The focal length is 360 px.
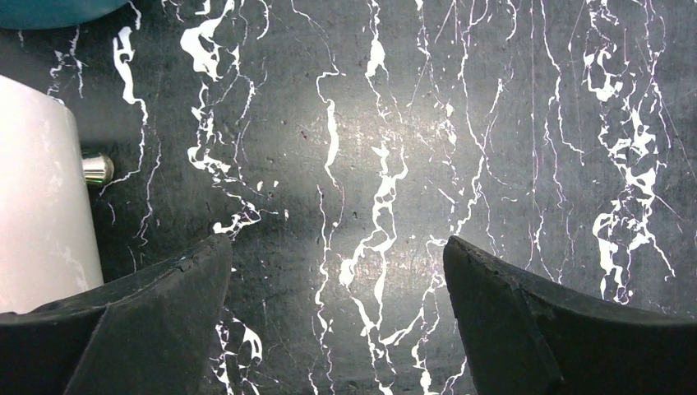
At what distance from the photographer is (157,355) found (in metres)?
0.090

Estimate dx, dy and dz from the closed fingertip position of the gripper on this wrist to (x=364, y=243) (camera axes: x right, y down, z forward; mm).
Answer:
(20, 15, 123)

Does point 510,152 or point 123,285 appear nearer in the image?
point 123,285

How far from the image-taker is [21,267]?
0.429 feet

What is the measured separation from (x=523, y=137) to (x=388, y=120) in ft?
0.362

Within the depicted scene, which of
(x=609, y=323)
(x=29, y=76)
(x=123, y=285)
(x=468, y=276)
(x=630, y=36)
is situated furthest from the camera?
(x=630, y=36)

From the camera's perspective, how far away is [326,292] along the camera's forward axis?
0.272 metres

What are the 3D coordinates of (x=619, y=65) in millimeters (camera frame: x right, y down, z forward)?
(226, -110, 286)

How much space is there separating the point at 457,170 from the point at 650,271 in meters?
0.195

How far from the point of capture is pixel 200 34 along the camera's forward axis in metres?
0.250

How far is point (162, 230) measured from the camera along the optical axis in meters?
0.256

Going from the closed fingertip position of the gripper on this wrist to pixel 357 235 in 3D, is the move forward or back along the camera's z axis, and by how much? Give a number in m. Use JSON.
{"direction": "forward", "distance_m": 0.122}

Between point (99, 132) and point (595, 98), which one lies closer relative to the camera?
point (99, 132)

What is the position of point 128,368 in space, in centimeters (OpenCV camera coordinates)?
(-4.7, 3.7, 7.8)

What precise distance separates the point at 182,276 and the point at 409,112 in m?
0.212

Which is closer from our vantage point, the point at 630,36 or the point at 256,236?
the point at 256,236

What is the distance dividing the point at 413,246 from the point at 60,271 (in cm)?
21.7

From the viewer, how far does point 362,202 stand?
0.886ft

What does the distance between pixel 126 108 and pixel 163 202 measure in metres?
0.070

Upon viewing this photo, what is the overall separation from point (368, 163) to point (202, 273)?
0.568ft

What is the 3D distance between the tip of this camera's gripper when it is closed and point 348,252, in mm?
124

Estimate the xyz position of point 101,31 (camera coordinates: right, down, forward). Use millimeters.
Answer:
(-167, -117, 243)

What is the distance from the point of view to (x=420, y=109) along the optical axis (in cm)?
27.0

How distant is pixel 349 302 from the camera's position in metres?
0.274

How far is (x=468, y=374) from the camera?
0.947 ft

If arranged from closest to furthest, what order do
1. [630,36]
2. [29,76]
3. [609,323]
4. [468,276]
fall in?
[609,323] < [468,276] < [29,76] < [630,36]

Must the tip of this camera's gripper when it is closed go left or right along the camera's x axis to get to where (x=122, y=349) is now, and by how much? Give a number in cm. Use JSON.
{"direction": "left", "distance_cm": 4.5}
